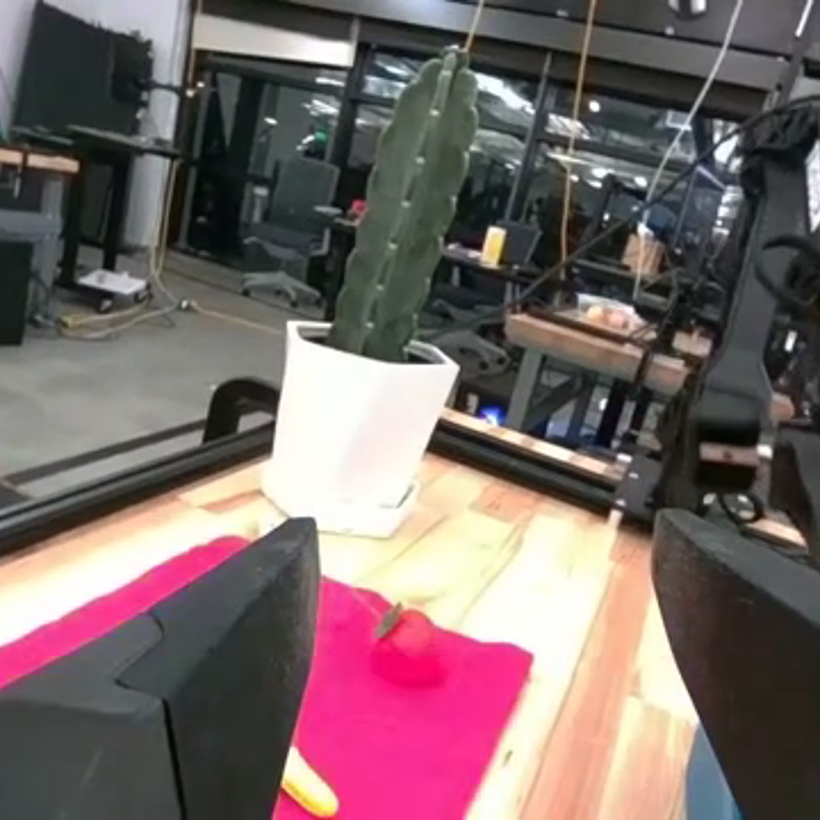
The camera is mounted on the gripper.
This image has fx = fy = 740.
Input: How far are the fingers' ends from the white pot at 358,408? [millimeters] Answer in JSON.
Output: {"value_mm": 436}
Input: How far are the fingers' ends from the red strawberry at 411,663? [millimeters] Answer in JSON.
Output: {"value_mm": 321}
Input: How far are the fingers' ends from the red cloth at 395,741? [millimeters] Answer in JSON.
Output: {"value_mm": 299}
